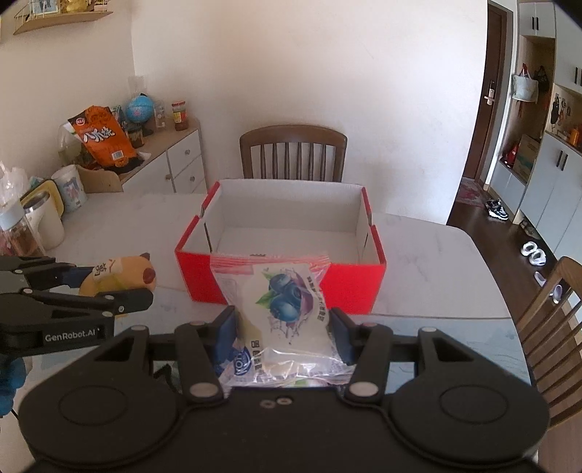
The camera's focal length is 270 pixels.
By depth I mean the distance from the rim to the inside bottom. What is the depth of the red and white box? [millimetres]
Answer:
104
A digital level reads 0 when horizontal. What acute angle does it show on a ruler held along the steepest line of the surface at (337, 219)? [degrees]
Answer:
89
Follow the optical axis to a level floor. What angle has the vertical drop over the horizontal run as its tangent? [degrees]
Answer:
39
